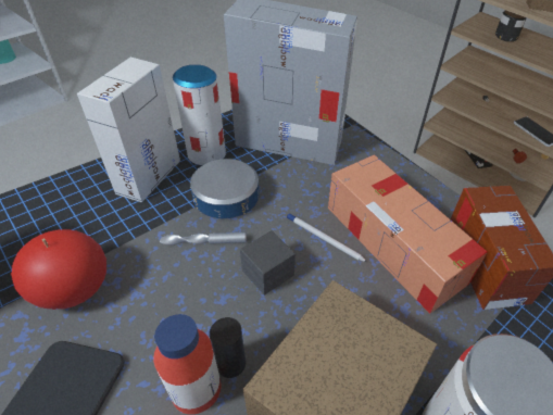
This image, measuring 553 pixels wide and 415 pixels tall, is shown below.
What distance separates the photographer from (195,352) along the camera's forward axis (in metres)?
0.347

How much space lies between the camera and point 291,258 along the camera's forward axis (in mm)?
476

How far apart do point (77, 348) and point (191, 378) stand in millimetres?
153

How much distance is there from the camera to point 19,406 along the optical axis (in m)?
0.412

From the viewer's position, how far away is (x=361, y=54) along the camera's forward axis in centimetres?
234.9

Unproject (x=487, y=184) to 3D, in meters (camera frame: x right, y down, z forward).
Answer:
(0.850, -0.094, 1.615)

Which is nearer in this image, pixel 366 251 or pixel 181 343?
pixel 181 343

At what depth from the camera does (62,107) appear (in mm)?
1960

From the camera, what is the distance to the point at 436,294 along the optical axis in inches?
17.33

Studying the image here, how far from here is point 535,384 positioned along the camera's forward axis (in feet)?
0.909

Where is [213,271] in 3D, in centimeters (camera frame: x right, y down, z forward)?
(-6.9, 7.3, 51.3)

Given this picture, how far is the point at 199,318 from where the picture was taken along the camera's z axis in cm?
47.2

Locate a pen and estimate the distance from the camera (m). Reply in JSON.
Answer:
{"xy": [326, 237], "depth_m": 0.535}

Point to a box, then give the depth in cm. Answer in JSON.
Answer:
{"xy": [505, 246], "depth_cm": 43.2}

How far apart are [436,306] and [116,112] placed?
410 mm

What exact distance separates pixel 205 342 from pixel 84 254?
17.1 cm

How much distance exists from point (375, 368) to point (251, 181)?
0.289 metres
